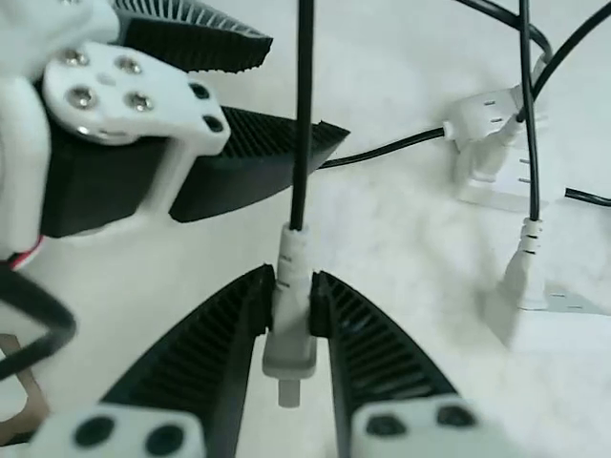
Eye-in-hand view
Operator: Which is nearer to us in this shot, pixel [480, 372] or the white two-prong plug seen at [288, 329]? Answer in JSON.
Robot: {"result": "white two-prong plug seen at [288, 329]"}
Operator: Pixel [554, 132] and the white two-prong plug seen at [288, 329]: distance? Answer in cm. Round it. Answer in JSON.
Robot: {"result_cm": 22}
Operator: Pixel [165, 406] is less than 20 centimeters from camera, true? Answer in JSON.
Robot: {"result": true}
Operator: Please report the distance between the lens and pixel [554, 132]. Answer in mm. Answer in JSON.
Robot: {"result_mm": 259}
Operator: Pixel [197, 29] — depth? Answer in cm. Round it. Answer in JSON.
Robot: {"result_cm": 13}
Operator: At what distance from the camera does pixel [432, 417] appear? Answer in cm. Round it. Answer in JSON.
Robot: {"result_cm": 8}
